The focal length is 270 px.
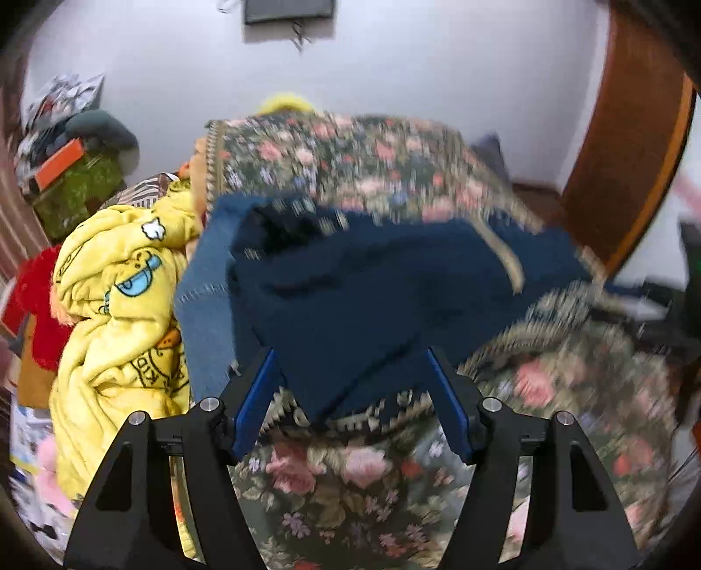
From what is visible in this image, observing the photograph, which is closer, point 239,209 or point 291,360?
point 291,360

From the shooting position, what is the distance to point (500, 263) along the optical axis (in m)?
0.194

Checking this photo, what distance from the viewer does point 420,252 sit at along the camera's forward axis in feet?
0.620

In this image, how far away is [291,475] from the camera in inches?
7.76

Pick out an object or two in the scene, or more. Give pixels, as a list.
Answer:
- crumpled yellow printed blanket (114, 316)

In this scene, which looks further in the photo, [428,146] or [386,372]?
[428,146]

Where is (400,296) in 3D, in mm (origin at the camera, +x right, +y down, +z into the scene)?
(34, 10, 184)

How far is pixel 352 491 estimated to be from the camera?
0.181 meters

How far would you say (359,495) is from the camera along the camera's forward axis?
0.176m

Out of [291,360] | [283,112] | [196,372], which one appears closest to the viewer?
[291,360]

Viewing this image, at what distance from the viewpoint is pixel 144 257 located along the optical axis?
27.5 cm

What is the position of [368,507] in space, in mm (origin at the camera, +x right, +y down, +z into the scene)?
(14, 187, 166)

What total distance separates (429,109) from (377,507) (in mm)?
1566

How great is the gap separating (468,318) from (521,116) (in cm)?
179.4

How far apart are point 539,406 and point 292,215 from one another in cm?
28.4

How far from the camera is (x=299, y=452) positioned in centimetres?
21.1

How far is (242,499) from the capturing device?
0.174 meters

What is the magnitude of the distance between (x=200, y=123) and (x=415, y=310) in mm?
1430
